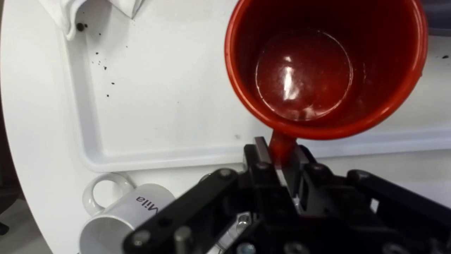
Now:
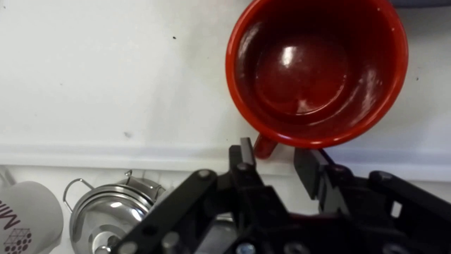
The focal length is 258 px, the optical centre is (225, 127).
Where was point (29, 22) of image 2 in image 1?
[149, 56]
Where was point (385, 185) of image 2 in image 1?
on the gripper
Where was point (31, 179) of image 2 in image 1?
[151, 182]
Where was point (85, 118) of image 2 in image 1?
[199, 127]
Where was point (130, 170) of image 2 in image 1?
hidden
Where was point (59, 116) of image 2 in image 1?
[177, 128]
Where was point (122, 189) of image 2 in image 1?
hidden
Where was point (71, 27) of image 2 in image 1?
[185, 57]
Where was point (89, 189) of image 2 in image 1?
hidden
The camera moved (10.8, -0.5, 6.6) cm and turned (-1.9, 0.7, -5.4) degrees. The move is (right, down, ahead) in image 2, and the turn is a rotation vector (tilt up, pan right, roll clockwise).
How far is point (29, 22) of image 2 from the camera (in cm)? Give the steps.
Match in image 1: (149, 56)
Lens distortion: small
Corrected for the turn = (149, 56) rotated by (1.9, -0.7, 5.4) degrees = (152, 39)
Disparity in x = 152 - 29 = 123 px
Pixels from centre = 152 - 225 = -73 px
Depth = (focal length * move right - pixels from centre * move ahead) / disparity = (258 * 10.8 - (-73) * 6.6) / 123 = (2786.4 - (-481.8)) / 123 = 3268.2 / 123 = 26.6 cm
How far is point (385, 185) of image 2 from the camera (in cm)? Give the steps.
Match in image 1: it moves with the camera, so can't triangulate
Depth by eye ≈ 11.5 cm
